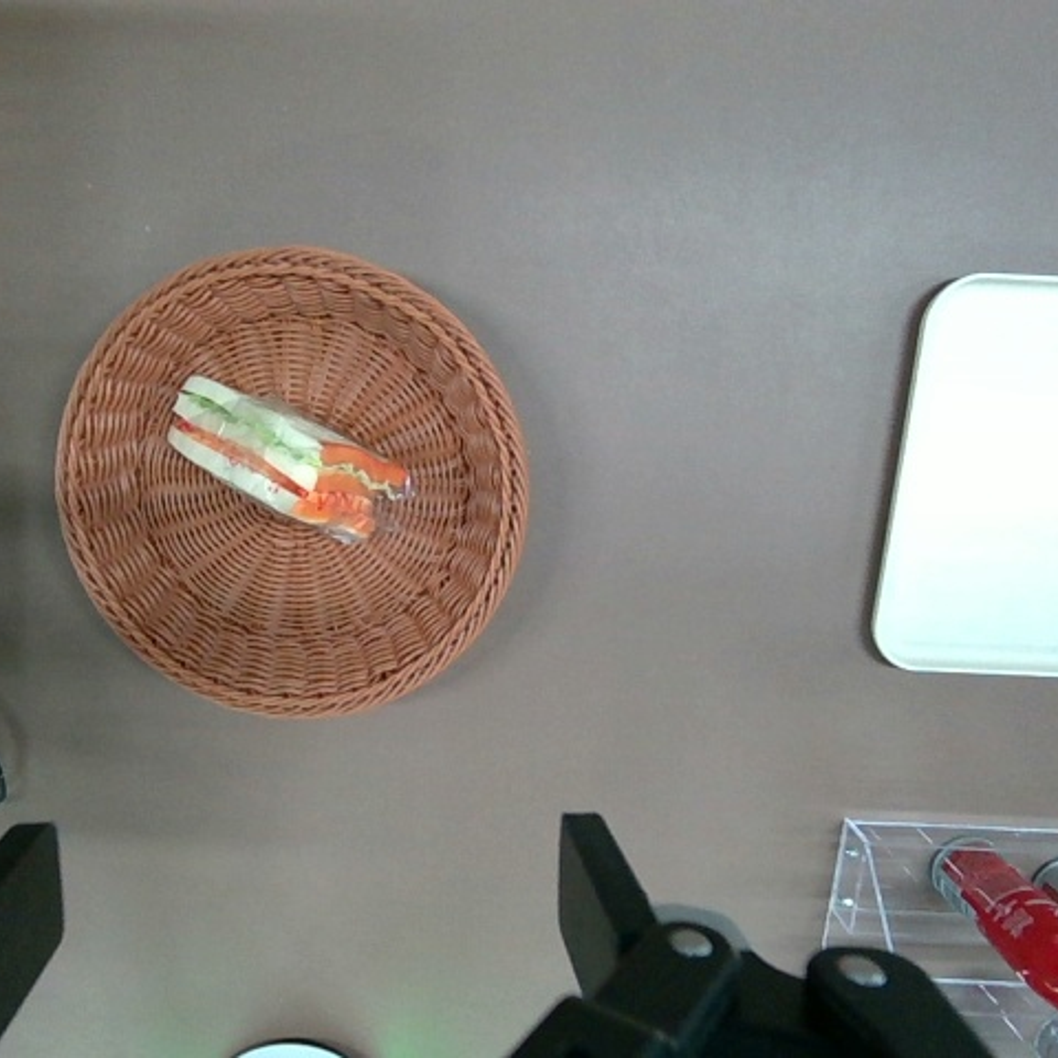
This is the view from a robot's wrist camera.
What's the depth of the sandwich in this frame? -> 485 mm
Is the breadth of the sandwich smaller than 30 mm? -> No
Could a parallel gripper set to 600 mm close around the round reddish-brown basket? -> Yes
What is the true length of the sandwich, not its size in pixels? -> 142 mm
Need depth of the cream tray from the camera. -> 567 mm
